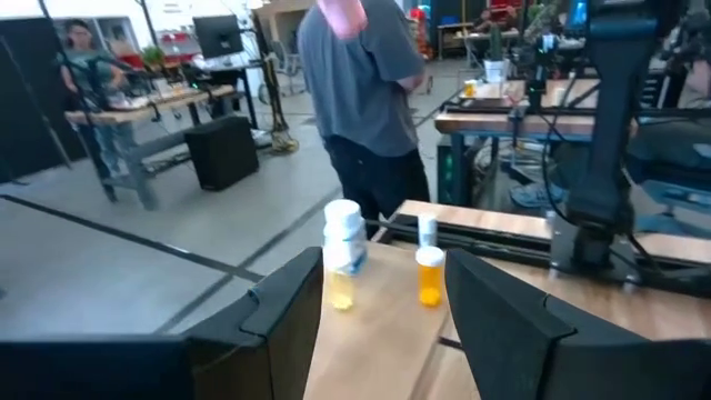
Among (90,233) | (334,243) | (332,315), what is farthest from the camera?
(90,233)

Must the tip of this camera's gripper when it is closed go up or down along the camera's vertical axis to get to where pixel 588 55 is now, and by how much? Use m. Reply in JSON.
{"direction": "up", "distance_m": 0.226}

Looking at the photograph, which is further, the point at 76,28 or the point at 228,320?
the point at 76,28

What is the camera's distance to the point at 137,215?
3.122 meters

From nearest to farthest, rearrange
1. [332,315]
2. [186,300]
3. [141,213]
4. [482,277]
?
1. [482,277]
2. [332,315]
3. [186,300]
4. [141,213]

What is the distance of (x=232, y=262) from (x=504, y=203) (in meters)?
1.814

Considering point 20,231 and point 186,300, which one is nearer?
point 186,300

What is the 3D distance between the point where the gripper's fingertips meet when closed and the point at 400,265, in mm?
358

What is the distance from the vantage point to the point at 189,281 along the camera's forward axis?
2170 millimetres

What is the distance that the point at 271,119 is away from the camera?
5095 mm

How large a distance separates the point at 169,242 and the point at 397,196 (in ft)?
6.804

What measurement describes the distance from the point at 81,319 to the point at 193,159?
1861 millimetres

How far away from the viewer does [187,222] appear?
9.538 feet

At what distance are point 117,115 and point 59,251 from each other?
1.183 m

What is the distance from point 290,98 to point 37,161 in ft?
11.847

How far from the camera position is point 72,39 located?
333.5 cm

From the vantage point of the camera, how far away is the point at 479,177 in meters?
2.320

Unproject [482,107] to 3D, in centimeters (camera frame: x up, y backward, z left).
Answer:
(49.6, -185.5, -64.4)

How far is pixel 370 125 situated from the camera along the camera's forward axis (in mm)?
1171

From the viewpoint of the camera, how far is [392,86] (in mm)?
1125

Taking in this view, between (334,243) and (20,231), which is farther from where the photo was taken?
(20,231)

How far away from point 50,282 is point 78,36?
2.428m

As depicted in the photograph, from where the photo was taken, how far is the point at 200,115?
4.235m

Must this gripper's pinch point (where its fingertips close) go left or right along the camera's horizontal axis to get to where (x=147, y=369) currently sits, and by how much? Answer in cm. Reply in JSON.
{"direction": "left", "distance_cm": 3.0}

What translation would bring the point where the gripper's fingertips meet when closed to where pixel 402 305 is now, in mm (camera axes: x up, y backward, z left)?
(-93, -285, -39)

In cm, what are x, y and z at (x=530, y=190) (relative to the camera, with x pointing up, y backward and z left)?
(8.4, -238.7, -114.8)

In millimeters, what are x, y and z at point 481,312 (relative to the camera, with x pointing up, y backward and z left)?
(-25, -83, -29)
